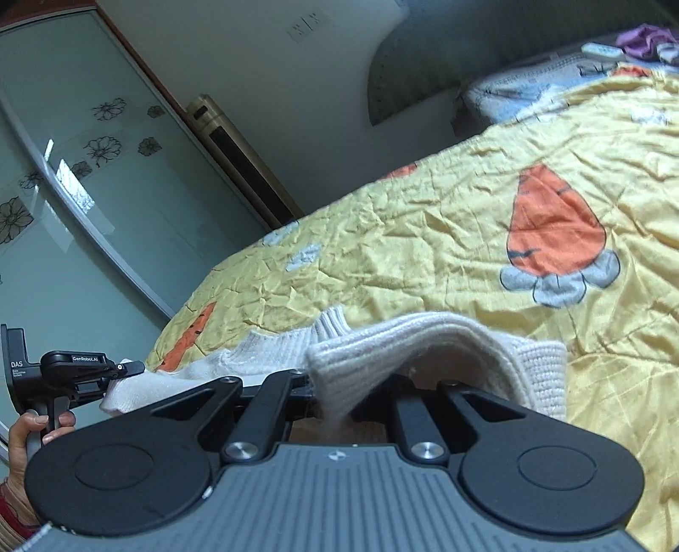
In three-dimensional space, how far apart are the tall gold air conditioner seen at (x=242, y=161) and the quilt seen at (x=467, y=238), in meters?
Approximately 1.150 meters.
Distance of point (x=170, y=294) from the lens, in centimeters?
Approximately 104.1 centimeters.
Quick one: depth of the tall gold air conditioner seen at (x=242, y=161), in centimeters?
Approximately 121.2 centimeters.
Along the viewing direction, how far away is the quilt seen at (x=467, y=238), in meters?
Approximately 0.292 meters.
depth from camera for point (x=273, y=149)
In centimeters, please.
Approximately 132.9 centimeters.
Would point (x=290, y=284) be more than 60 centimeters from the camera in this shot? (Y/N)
N.
